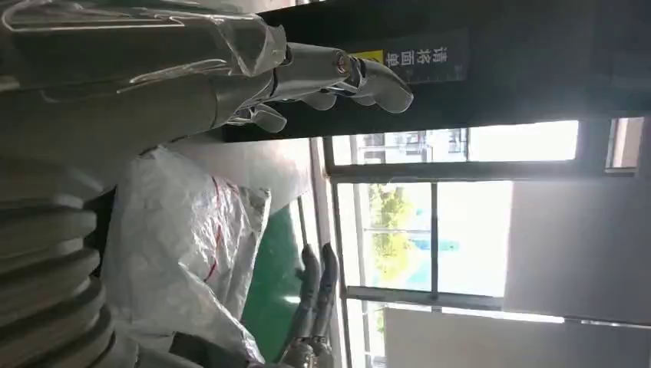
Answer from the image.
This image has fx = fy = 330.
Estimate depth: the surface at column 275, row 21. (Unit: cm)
38.3 centimeters
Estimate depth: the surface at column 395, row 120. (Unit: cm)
36.6 centimeters
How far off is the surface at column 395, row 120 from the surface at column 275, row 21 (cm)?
18.2 centimeters
